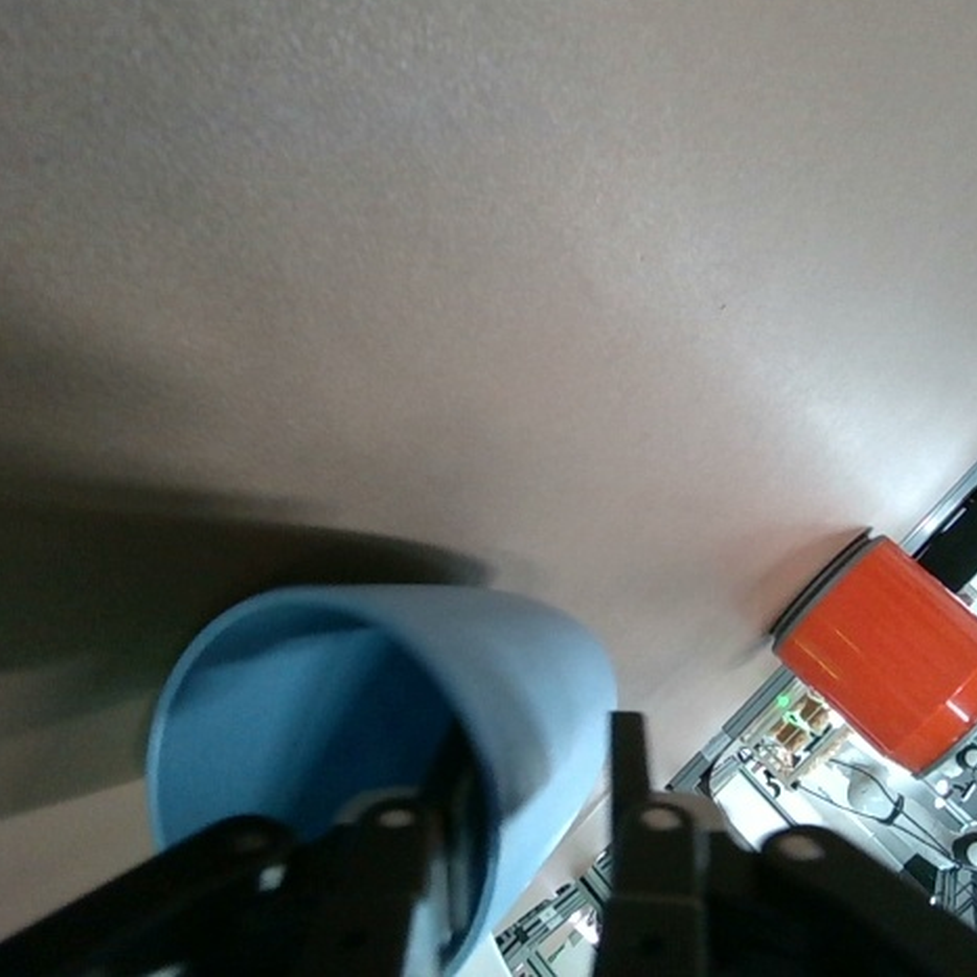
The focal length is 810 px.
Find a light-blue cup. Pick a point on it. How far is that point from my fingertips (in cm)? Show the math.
Where the fingertips would meet: at (549, 790), depth ≈ 16.4 cm
Light-blue cup: at (316, 695), depth ≈ 19.3 cm
Forward = object depth − fingertip depth = 19.3 − 16.4 = 2.9 cm
Right of the fingertips ≈ -5.7 cm
Down from the fingertips ≈ -1.2 cm
Total distance = √(forward² + right² + down²) = √(2.9² + (-5.7)² + (-1.2)²) = 6.5 cm
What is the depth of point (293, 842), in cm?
11.4
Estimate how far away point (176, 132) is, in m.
0.094
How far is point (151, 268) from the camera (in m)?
0.103
